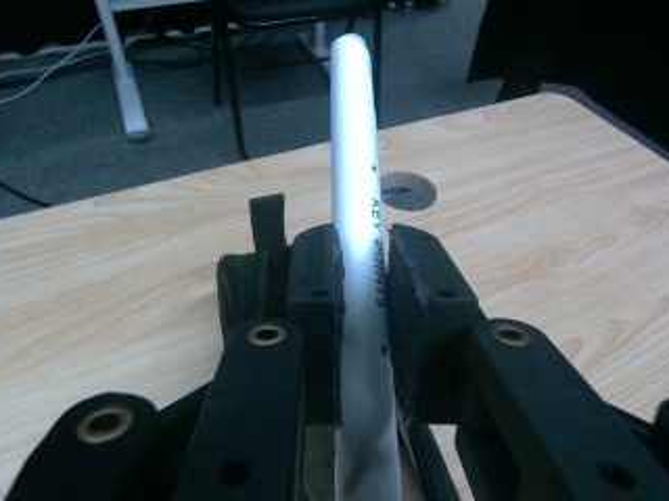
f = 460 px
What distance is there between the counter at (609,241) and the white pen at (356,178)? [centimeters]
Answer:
31.1 cm
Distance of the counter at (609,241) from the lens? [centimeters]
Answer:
34.8 cm
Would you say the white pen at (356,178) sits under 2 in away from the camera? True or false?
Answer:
False
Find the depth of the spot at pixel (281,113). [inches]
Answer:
59.6 in
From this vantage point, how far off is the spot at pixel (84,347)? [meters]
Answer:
0.263 m
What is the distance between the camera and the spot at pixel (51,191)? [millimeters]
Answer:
1244 mm
